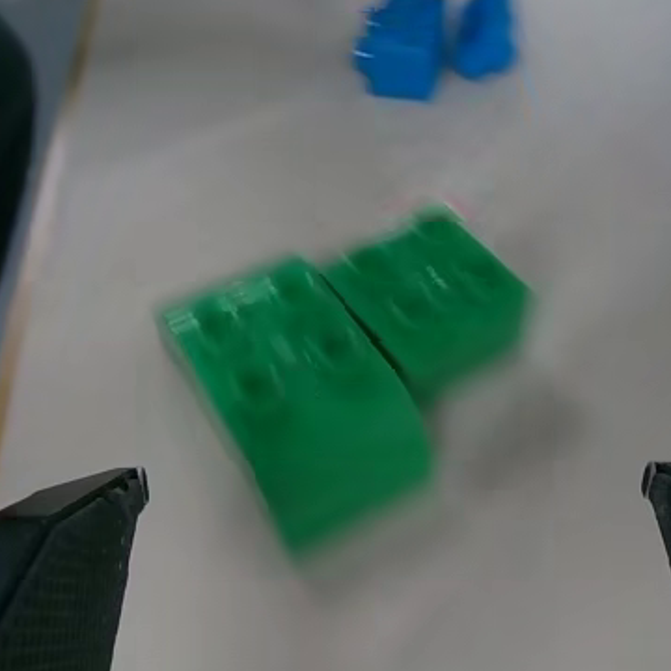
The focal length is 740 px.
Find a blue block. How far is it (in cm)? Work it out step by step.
Location: (401, 43)
Edge pixels: (360, 38), (445, 48)
Size in pixels = √((445 − 360)² + (48 − 38)²) = 86 px
Actual size ≈ 2.4 cm
Distance = focal length × actual size / size in pixels = 740 × 2.4 / 86 = 20.7 cm
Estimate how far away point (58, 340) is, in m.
0.165
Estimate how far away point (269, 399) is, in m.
0.133
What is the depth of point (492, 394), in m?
0.160
